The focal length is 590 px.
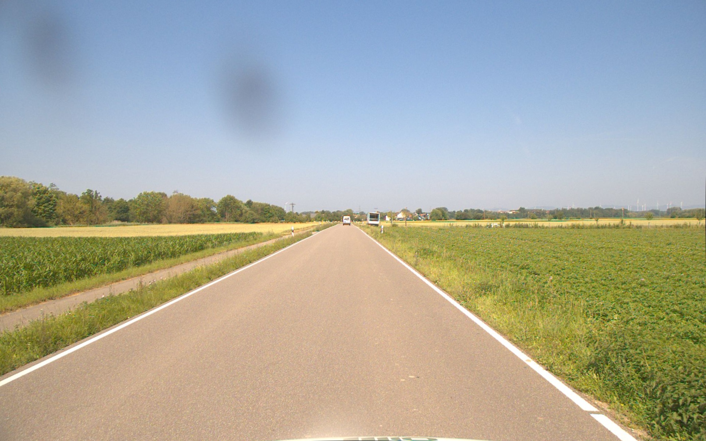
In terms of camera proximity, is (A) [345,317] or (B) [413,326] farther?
(A) [345,317]

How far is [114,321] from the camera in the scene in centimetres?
961

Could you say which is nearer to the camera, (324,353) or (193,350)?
(324,353)

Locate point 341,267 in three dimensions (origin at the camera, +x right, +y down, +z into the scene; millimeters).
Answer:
(-548, 1534, 18925)

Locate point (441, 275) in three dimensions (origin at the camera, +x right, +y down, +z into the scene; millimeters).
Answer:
(2117, 1431, 15239)

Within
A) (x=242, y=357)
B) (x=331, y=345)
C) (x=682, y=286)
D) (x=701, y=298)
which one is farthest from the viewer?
(x=682, y=286)

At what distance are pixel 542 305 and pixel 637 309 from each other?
88.4 inches

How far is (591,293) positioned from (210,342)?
29.3 feet

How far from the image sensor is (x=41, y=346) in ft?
24.3

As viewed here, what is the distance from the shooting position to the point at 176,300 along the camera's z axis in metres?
12.2

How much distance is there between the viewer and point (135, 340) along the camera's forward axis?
819 cm

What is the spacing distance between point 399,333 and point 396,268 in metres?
10.6

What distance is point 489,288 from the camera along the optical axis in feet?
36.6

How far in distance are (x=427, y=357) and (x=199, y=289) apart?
28.9ft

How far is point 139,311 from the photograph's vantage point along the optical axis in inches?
422

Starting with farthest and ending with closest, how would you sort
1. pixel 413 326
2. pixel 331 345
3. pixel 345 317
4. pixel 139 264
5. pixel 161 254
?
1. pixel 161 254
2. pixel 139 264
3. pixel 345 317
4. pixel 413 326
5. pixel 331 345

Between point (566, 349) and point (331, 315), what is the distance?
3845 mm

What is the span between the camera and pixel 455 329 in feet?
27.4

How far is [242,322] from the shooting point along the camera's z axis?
9.06 m

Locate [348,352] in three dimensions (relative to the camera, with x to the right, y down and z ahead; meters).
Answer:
(-0.12, 1.49, 6.83)

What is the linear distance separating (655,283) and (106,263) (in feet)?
61.4

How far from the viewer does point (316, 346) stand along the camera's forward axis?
718cm
